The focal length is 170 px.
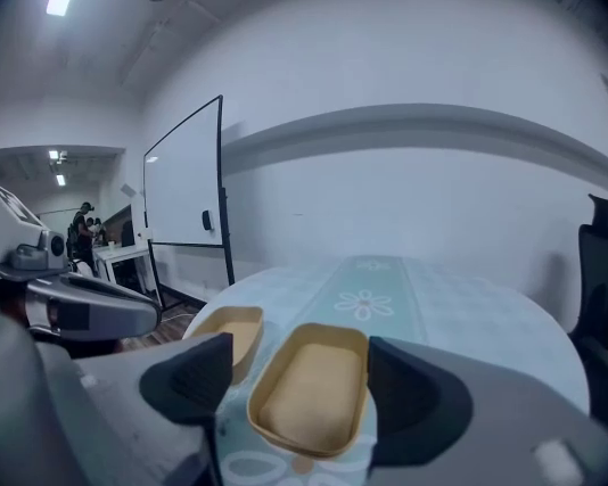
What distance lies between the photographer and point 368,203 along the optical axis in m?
0.896

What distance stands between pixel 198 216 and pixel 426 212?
1316 millimetres

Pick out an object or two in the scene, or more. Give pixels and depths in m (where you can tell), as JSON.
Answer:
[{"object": "black office chair", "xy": [606, 268]}, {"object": "stand", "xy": [186, 183], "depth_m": 0.996}]

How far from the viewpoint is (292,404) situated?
0.154 meters

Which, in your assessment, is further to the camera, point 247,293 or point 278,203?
point 278,203

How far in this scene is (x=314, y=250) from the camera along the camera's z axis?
1067 millimetres

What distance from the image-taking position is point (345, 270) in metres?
0.706

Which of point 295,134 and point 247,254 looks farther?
point 247,254

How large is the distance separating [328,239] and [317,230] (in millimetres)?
89

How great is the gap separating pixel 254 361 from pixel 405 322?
320 mm

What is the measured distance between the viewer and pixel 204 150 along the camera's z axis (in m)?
0.887

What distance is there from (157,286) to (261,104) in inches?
79.34

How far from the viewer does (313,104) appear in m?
0.766

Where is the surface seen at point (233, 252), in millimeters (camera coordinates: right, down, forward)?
(-579, 72, 1352)

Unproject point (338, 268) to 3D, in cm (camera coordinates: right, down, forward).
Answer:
(15.3, 10.9, 73.8)

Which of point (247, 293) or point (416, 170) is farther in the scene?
point (416, 170)

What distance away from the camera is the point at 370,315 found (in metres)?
0.367

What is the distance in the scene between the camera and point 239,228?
128.4 centimetres
